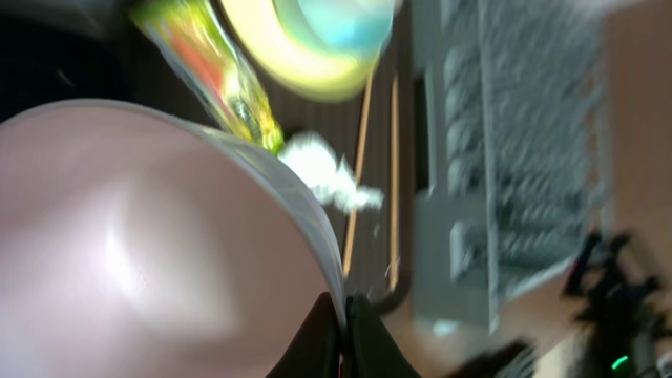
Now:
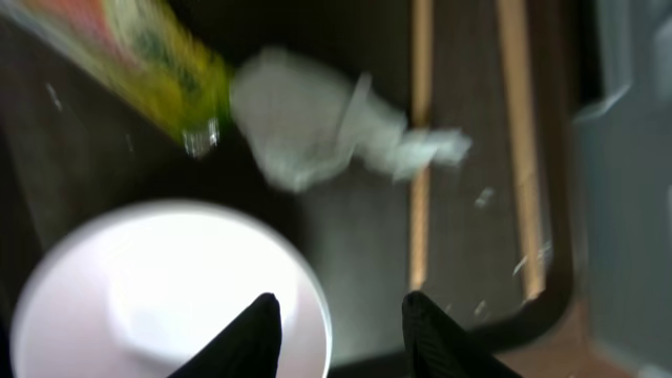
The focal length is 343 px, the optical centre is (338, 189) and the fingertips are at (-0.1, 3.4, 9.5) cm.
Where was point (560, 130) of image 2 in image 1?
[410, 201]
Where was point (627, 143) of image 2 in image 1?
[435, 210]
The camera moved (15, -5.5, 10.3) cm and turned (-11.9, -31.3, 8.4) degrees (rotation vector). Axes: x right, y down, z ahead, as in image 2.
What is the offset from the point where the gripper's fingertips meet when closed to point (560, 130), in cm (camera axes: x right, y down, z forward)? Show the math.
In image 1: (410, 201)
Lens distortion: small
Corrected for the turn = (410, 201) rotated by (11.9, 31.3, -8.4) degrees = (659, 87)
Disparity in x = 659 - 560 = 99 px
Pixels from centre = 659 - 338 = 321 px
Depth = (focal length * move right - pixels from centre * move ahead) / disparity = (343 * 15 - 321 * 10.3) / 99 = (5145 - 3306.3) / 99 = 1838.7 / 99 = 18.6 cm
Right of the camera = (x - centre x) * depth / focal length = (560 - 338) * 18.6 / 343 = 12.0 cm
Down from the camera = (y - centre y) * depth / focal length = (130 - 189) * 18.6 / 343 = -3.2 cm
From the fingertips = (right, down, depth) - fingertips = (12.0, -3.2, 18.6) - (-0.1, 3.4, 9.5) = (12.1, -6.6, 9.1) cm
If I closed now, would that point be between the fingertips? no
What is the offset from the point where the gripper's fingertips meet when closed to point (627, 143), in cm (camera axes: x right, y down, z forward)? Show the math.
In image 1: (435, 210)
Lens distortion: small
Corrected for the turn = (435, 210) rotated by (11.9, 31.3, -8.4) degrees = (708, 91)
Disparity in x = 708 - 627 = 81 px
Pixels from centre = 708 - 338 = 370 px
Depth = (focal length * move right - pixels from centre * move ahead) / disparity = (343 * 15 - 370 * 10.3) / 81 = (5145 - 3811) / 81 = 1334 / 81 = 16.5 cm
Right of the camera ~ 14.2 cm
Down from the camera ~ -2.3 cm
From the fingertips = (right, down, depth) - fingertips = (14.2, -2.3, 16.5) - (-0.1, 3.4, 9.5) = (14.3, -5.7, 7.0) cm
If I closed now, would that point be between the fingertips? no
